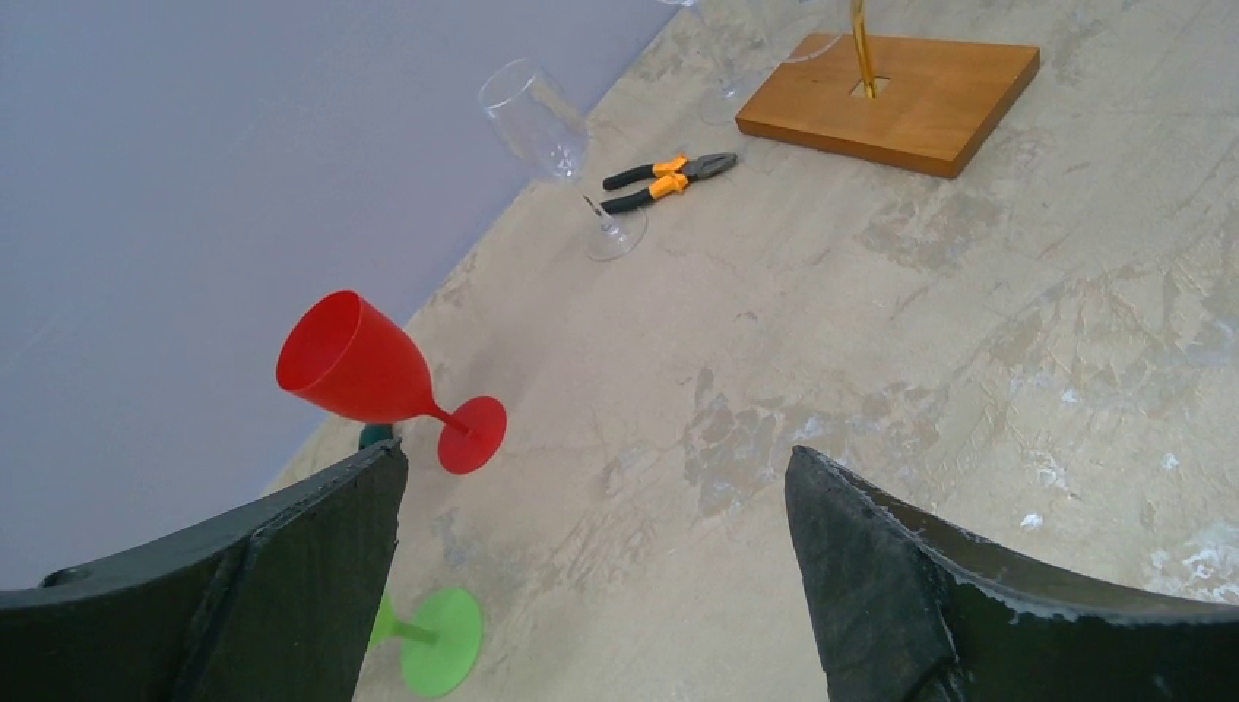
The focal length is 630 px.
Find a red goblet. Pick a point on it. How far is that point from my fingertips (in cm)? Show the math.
Where the fingertips would meet: at (595, 460), depth ≈ 14.8 cm
Red goblet: at (349, 366), depth ≈ 41.6 cm
Ahead = object depth - fingertip depth = 41.6 - 14.8 = 26.8 cm
Right of the fingertips ≈ -17.8 cm
Down from the fingertips ≈ -1.8 cm
Distance = √(ahead² + right² + down²) = √(26.8² + (-17.8)² + (-1.8)²) = 32.2 cm
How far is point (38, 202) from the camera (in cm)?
47.1
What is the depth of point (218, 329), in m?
0.588
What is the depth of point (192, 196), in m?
0.533
